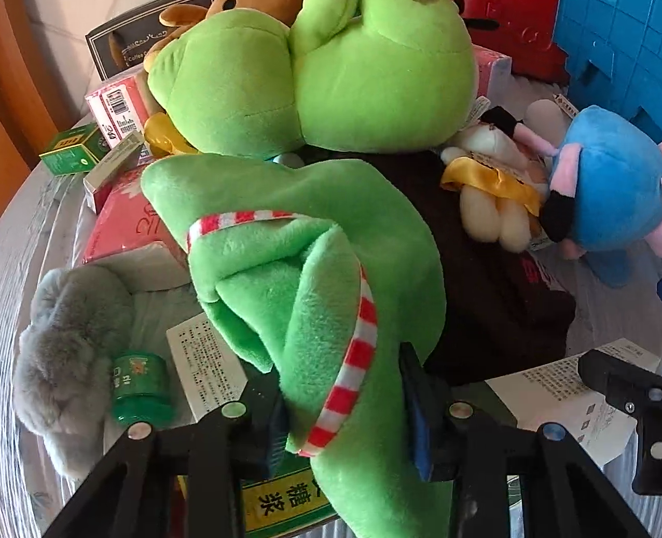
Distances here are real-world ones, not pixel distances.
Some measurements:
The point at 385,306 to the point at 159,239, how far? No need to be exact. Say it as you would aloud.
Sixteen centimetres
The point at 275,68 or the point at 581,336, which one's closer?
The point at 275,68
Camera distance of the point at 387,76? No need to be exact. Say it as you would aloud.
Fourteen centimetres
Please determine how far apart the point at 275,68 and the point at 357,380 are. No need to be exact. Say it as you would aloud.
Fifteen centimetres
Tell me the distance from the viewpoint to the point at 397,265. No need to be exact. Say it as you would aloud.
Eleven centimetres
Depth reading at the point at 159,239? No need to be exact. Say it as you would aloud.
Nineteen centimetres
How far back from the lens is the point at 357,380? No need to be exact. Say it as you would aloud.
Eight centimetres
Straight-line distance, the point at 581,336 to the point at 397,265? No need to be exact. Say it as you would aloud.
Seventeen centimetres
